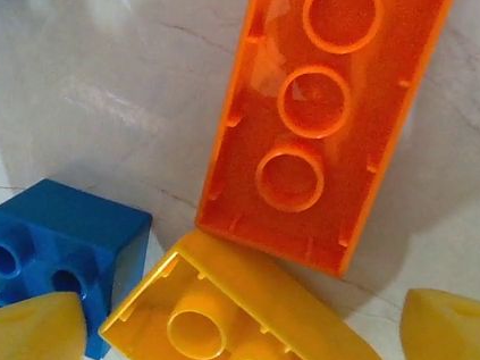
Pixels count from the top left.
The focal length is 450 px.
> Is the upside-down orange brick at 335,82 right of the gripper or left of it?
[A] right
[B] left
[A] right
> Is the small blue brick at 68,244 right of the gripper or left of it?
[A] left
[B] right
[A] left
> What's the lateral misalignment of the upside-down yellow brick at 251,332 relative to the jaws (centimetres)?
0.2 cm to the right
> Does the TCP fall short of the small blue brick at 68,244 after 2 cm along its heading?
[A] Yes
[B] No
[B] No
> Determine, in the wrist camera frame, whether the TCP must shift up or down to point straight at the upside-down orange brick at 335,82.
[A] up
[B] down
[A] up
